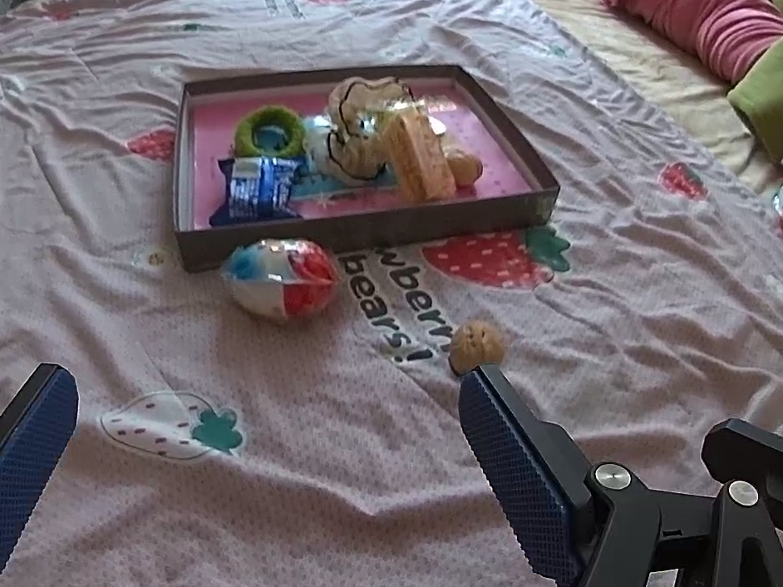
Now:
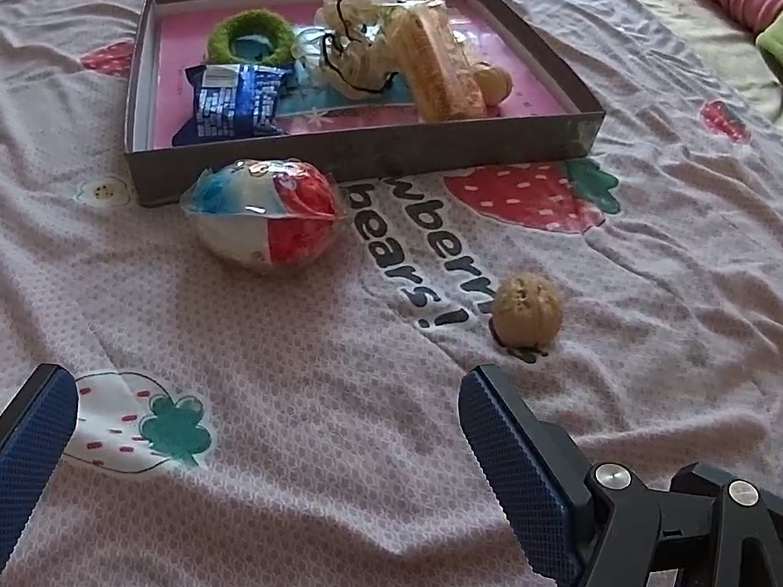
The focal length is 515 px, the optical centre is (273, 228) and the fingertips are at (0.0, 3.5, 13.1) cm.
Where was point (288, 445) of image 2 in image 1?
[297, 442]
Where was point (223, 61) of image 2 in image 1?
[248, 155]
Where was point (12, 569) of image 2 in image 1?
[94, 531]
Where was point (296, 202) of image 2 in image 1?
[304, 272]
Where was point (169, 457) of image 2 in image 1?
[213, 448]
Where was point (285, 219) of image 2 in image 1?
[296, 284]
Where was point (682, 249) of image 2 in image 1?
[619, 298]
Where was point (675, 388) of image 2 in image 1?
[599, 407]
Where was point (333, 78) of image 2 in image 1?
[336, 169]
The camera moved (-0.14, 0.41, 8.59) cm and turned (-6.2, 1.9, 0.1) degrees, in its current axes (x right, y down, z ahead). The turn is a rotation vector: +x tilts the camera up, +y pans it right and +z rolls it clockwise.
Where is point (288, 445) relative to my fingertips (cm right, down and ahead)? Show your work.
In image 1: (297, 442)
Lens distortion: too large to triangulate
Estimated depth ≈ 18.1 cm
Right of the camera ≈ 0.6 cm
Down from the camera ≈ 8.1 cm
From the fingertips = (right, down, depth) - fingertips = (0.6, 8.1, 18.1) - (0.0, 3.5, 13.1) = (0.6, 4.6, 5.0) cm
Between the fingers? no
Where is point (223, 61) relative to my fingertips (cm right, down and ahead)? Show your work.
In image 1: (248, 155)
Lens distortion: too large to triangulate
Estimated depth ≈ 34.0 cm
Right of the camera ≈ -3.4 cm
Down from the camera ≈ -11.4 cm
From the fingertips = (right, down, depth) - fingertips = (-3.4, -11.4, 34.0) - (0.0, 3.5, 13.1) = (-3.4, -14.9, 20.9) cm
Between the fingers? no
